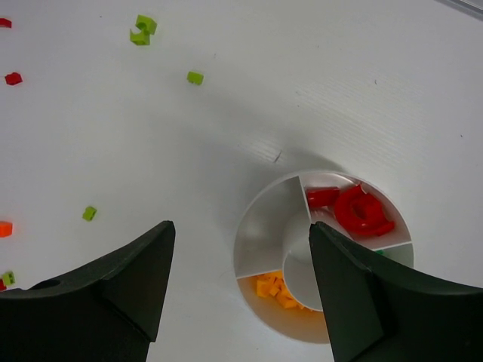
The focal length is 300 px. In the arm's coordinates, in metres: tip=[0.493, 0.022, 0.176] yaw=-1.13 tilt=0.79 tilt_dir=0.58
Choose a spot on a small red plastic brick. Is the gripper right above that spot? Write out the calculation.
Small red plastic brick: at (13, 78)
Where the gripper would land: (260, 200)
Offset right in the image ≈ -0.310 m
Offset up in the image ≈ 0.137 m
Image right, in the arm's axes = (cos(yaw), sin(yaw)) = (cos(-1.13), sin(-1.13)) = (0.427, -0.904)
Image up, in the arm's axes = (-sin(yaw), cos(yaw)) = (0.904, 0.427)
Move = offset right × image right + offset up × image up = -0.310 × (0.427, -0.904) + 0.137 × (0.904, 0.427) = (-0.009, 0.339) m
Target = tip + move = (0.493, 0.022) + (-0.009, 0.339) = (0.484, 0.361) m
Distance to move = √((-0.009)² + 0.339²) = 0.339 m
Lined up (within 0.02 m)? 0.339 ≥ 0.02, so no
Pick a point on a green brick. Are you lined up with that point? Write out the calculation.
Green brick: at (89, 213)
Where the gripper would land: (260, 200)
Offset right in the image ≈ -0.218 m
Offset up in the image ≈ -0.029 m
Image right, in the arm's axes = (cos(yaw), sin(yaw)) = (cos(-1.13), sin(-1.13)) = (0.427, -0.904)
Image up, in the arm's axes = (-sin(yaw), cos(yaw)) = (0.904, 0.427)
Move = offset right × image right + offset up × image up = -0.218 × (0.427, -0.904) + (-0.029) × (0.904, 0.427) = (-0.119, 0.185) m
Target = tip + move = (0.493, 0.022) + (-0.119, 0.185) = (0.374, 0.207) m
Distance to move = √((-0.119)² + 0.185²) = 0.220 m
Lined up (within 0.02 m)? 0.220 ≥ 0.02, so no
